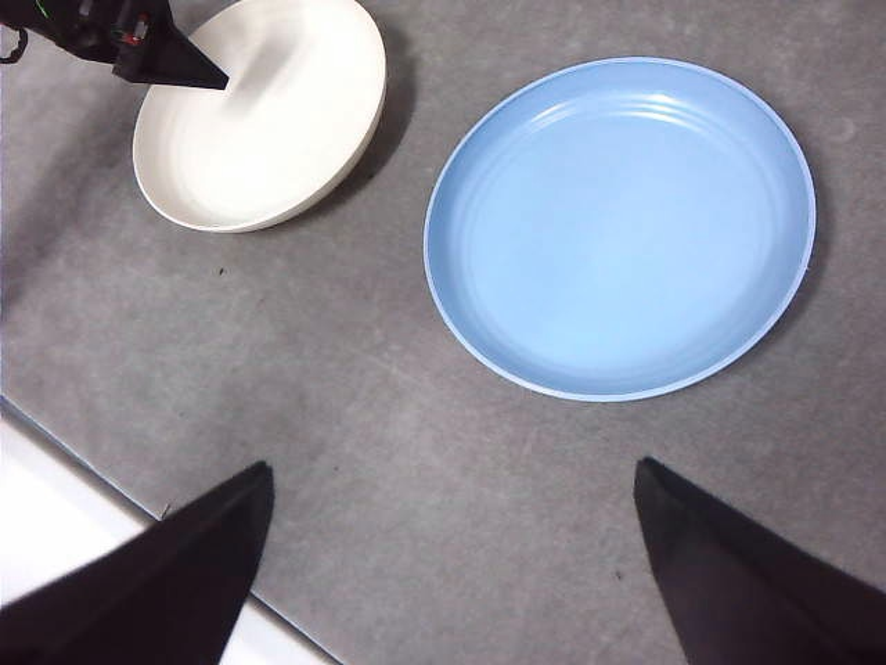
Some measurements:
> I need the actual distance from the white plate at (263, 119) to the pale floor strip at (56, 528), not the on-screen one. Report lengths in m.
My estimate is 0.308 m.
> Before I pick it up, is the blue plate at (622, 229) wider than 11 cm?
yes
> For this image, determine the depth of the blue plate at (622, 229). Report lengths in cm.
Looks like 34.9 cm.
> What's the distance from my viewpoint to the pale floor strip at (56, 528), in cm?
Close to 39.7 cm.
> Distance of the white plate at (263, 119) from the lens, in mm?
459 mm.
